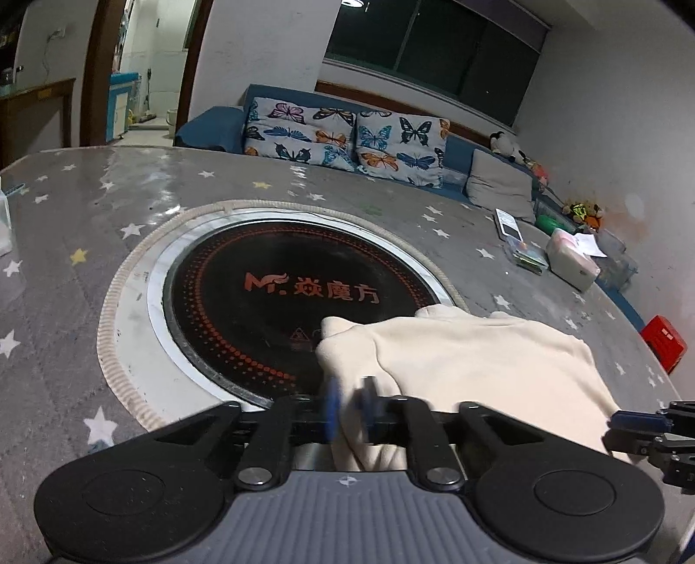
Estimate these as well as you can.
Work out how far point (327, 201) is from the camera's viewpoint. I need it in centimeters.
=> Looks like 40 cm.
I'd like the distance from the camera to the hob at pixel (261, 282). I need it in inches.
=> The depth is 10 in.
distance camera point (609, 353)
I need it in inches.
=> Maybe 13 in.
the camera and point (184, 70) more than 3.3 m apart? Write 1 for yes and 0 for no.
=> 0
